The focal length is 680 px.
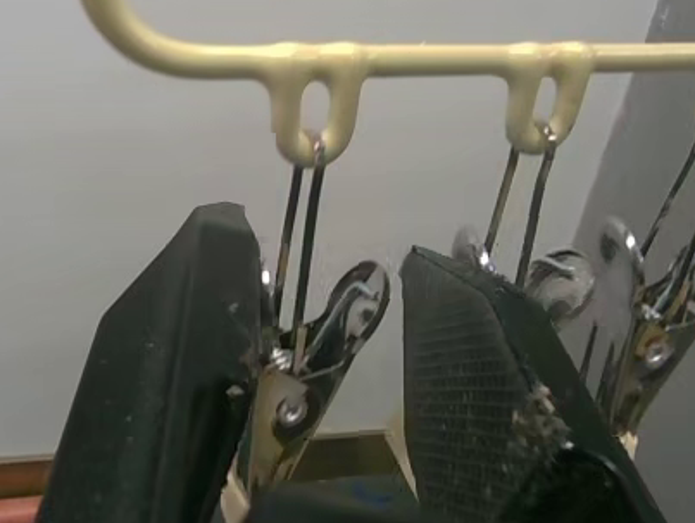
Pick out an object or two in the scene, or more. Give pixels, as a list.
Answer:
- end clip (304, 382)

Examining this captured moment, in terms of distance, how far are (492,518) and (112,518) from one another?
3.7 cm

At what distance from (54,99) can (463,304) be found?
0.477 metres

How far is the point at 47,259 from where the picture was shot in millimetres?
551

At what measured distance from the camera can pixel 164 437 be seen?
0.060m

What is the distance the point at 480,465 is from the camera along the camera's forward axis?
0.245 feet

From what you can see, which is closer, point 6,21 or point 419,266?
point 419,266

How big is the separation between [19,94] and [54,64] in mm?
35

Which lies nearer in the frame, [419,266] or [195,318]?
[195,318]

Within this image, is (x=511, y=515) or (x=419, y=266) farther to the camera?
(x=419, y=266)

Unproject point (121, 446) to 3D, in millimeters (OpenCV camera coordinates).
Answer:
(-20, 16, 60)

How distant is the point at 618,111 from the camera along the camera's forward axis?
0.654m

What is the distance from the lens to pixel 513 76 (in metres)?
0.143

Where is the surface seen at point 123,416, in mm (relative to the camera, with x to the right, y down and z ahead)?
(-21, 14, 61)

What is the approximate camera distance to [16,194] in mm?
513

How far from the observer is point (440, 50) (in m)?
0.139

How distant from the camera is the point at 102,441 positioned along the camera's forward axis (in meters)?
0.060

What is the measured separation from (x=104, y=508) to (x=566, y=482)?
0.138ft
